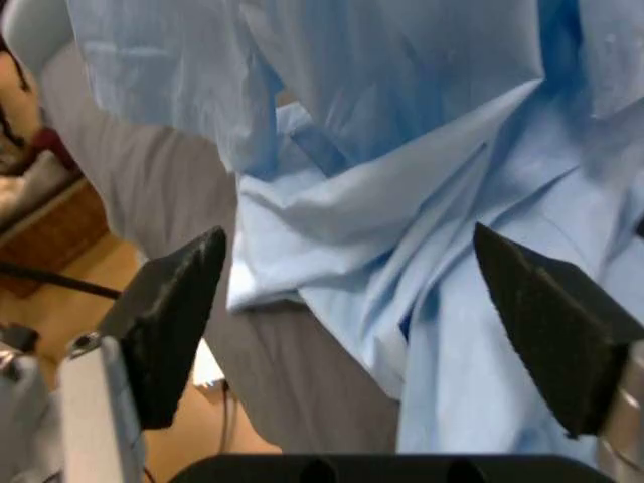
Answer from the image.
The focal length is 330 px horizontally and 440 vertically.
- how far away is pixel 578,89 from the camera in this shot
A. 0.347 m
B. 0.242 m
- B.
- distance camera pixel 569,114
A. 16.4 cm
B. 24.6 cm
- B.
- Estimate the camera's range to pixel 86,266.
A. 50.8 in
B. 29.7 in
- A.
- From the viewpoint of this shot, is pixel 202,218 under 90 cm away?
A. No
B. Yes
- B.
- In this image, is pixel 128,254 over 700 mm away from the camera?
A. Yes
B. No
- A.
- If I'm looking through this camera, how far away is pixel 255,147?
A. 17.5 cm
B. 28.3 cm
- B.
